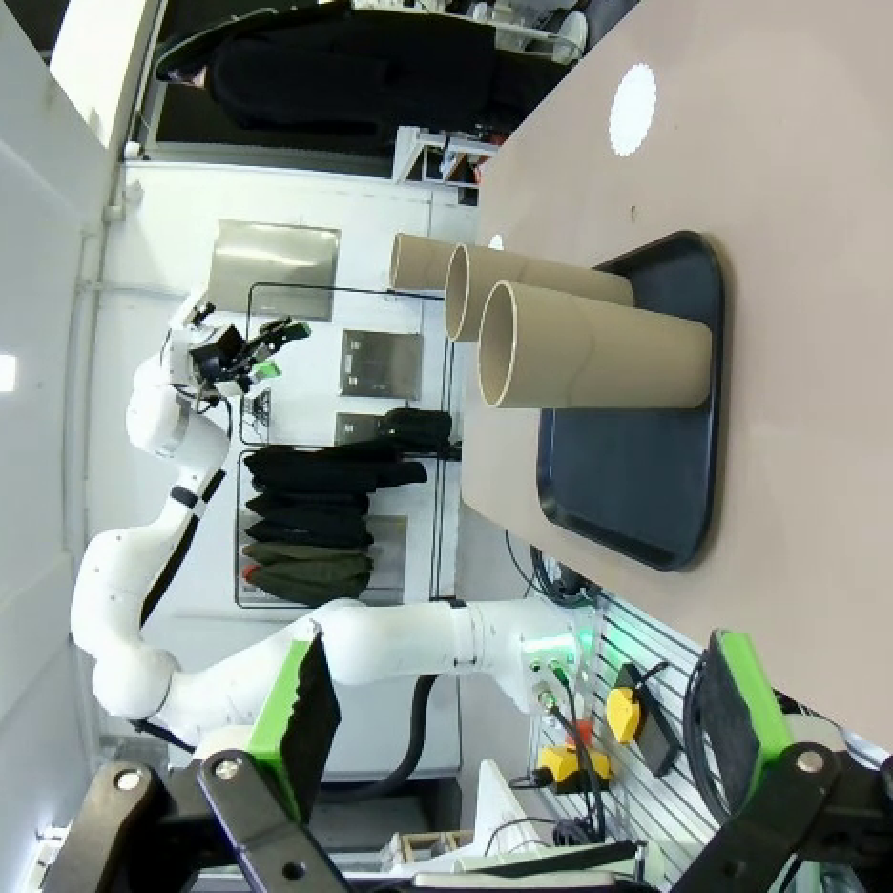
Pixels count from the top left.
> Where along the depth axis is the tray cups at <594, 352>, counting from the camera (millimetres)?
443 millimetres
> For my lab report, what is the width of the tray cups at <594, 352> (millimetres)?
75 millimetres
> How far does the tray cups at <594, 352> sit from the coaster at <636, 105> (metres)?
0.319 metres
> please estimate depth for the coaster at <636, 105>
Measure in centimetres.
59.9 centimetres
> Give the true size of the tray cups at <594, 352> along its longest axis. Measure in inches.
6.8 inches
